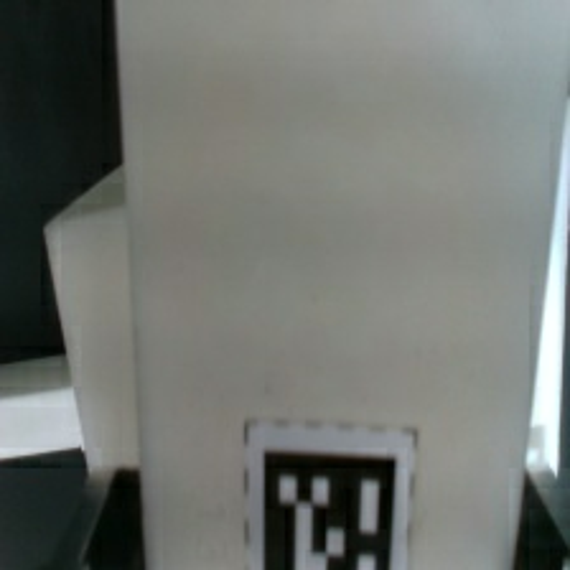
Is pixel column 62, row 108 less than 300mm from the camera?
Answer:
yes
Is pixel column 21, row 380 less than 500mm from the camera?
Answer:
yes
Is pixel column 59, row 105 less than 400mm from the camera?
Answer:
yes
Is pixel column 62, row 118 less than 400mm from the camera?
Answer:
yes
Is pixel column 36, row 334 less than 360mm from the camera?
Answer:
yes
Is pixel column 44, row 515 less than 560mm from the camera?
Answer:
yes
